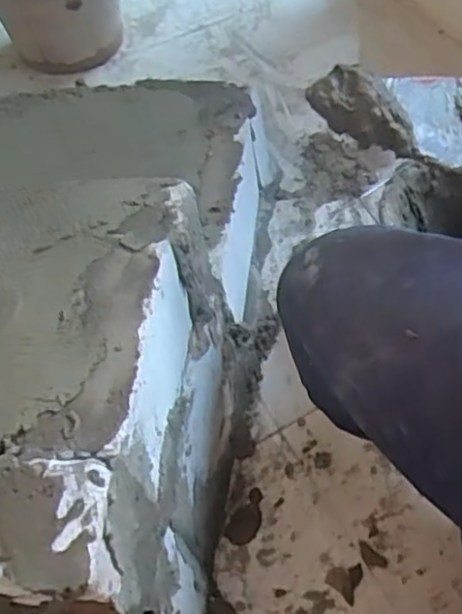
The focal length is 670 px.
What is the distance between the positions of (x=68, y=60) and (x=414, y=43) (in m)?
0.615

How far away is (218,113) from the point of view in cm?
86.0

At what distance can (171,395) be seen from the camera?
54.2cm

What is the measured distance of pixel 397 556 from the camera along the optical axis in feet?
2.173

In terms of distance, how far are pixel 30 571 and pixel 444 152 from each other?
390 millimetres

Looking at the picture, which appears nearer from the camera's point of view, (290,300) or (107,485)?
(107,485)

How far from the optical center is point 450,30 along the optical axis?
1155 mm

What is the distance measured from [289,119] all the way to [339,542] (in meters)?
0.671

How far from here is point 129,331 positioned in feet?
1.576

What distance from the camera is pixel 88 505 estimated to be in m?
0.403

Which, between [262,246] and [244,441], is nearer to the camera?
[244,441]

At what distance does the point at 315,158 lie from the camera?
3.340 ft

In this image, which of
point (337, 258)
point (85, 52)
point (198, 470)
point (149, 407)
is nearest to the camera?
point (149, 407)

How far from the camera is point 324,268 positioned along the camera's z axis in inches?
21.78

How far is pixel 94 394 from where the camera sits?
1.492 ft

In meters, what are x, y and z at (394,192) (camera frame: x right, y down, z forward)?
(0.183, -0.127, 0.729)

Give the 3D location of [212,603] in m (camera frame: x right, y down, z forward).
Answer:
(-0.016, 0.282, 0.646)

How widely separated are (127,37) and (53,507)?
1047 millimetres

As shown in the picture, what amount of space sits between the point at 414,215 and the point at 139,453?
1.540 ft

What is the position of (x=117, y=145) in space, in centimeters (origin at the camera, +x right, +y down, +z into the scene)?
(-13.9, -20.1, 84.2)

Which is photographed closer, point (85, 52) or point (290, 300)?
point (290, 300)

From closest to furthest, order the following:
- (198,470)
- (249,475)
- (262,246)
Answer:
1. (198,470)
2. (249,475)
3. (262,246)

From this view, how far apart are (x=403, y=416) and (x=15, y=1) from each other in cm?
90.9
